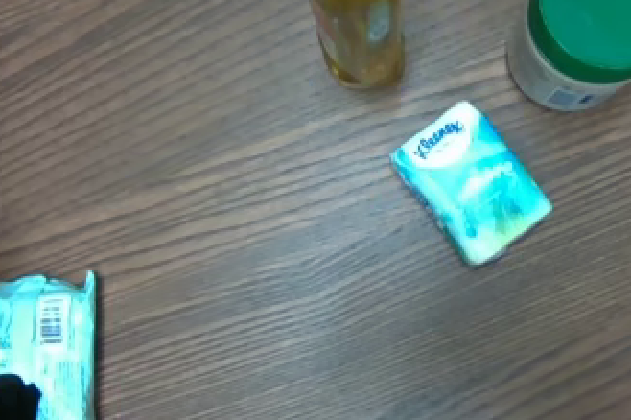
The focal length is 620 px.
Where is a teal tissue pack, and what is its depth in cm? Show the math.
Pixel: (457, 165)
Edge pixels: (427, 127), (515, 239)
Apparent span = sqrt((515 - 427)^2 + (239 - 127)^2) = 142 px
Real span ≈ 7.3 cm
Distance from the camera = focal length * real span / apparent span = 620 * 7.3 / 142 = 31.9 cm
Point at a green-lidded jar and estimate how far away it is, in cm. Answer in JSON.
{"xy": [603, 22], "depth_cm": 27.0}
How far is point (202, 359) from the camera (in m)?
0.345
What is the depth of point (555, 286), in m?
0.340
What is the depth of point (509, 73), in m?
0.355
